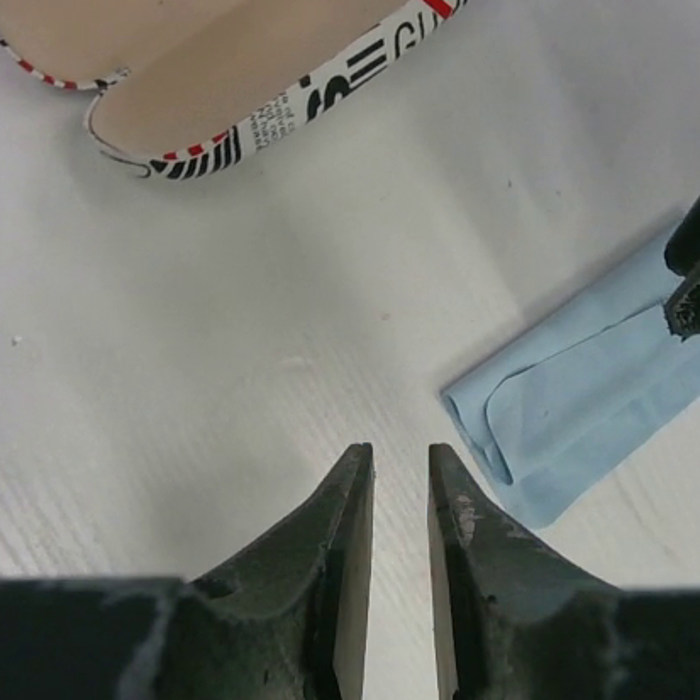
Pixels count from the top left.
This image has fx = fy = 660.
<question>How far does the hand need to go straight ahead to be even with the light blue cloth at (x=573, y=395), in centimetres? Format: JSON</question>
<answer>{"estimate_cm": 6.4}</answer>
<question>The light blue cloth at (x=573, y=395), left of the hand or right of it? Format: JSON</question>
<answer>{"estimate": "right"}</answer>
